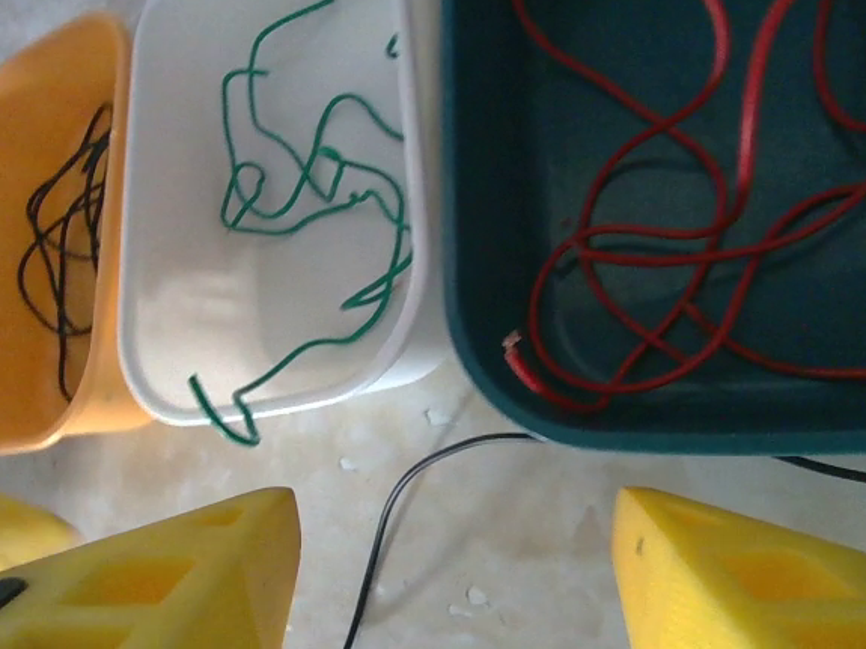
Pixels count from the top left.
Q1. From fingertips to the orange tray at pixel x=38, y=103, what's the distance? Tell me briefly.
A1. Approximately 0.439 meters.

Q2. Distance from the jaw tips to the teal oblong plastic tray at pixel x=845, y=298 along the approach axis? Tell me briefly.
A2. 0.103 meters from the fingertips.

Q3. gripper to the teal oblong plastic tray at pixel x=845, y=298: go left or go right? Tell me briefly.
A3. Right, no doubt.

